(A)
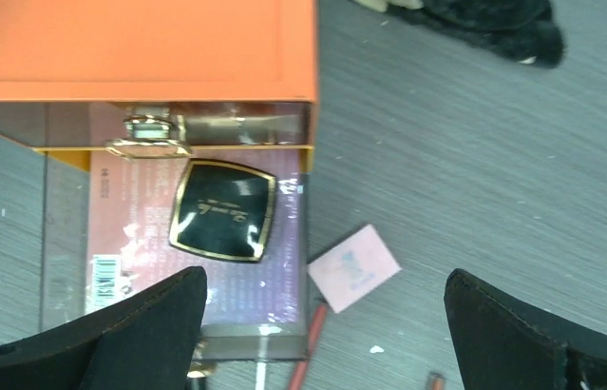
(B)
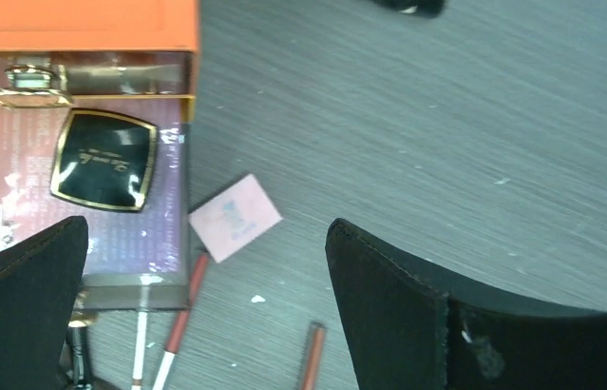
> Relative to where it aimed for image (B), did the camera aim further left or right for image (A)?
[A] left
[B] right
A
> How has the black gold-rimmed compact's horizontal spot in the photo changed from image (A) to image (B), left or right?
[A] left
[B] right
A
